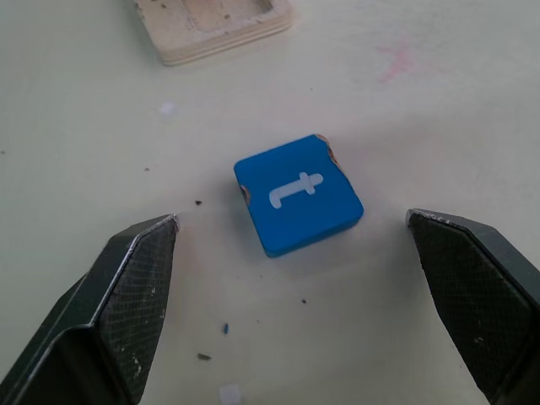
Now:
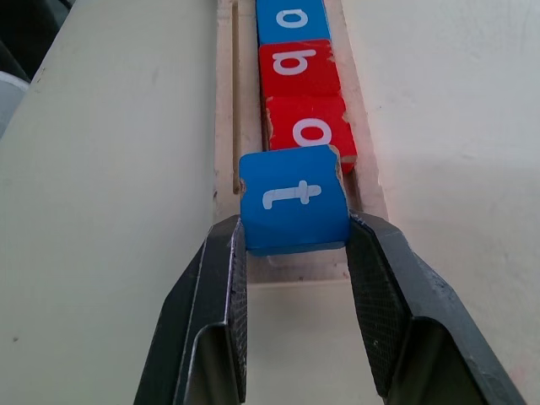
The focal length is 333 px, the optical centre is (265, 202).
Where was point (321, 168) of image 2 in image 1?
moved
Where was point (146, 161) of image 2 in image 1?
[72, 15]
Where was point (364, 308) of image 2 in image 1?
on the gripper
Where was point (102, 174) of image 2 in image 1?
[35, 34]
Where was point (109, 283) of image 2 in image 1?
[75, 97]
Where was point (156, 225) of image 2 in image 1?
[100, 50]
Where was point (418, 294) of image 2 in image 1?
on the gripper
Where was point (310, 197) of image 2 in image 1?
moved
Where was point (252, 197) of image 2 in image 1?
moved
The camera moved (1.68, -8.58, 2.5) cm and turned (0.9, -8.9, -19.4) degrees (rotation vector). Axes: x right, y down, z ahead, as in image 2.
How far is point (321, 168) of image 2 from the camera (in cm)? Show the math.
Same point in image 1: it moved, so can't triangulate
Depth ≈ 9.9 cm
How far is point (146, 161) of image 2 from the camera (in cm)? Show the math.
Same point in image 1: (72, 15)
Lens distortion: small
Without the rotation = (72, 15) rotated by (-0.9, 8.9, 19.4) degrees = (202, -9)
Parallax in y = -9 - 161 = -170 px
Pixels from centre = -9 - 202 = -211 px
Depth = (focal length * move down - pixels from centre * move ahead) / parallax = (333 * (-8.58) - (-211) * 2.5) / (-170) = (-2857.14 - (-527.5)) / (-170) = -2329.64 / (-170) = 13.7 cm
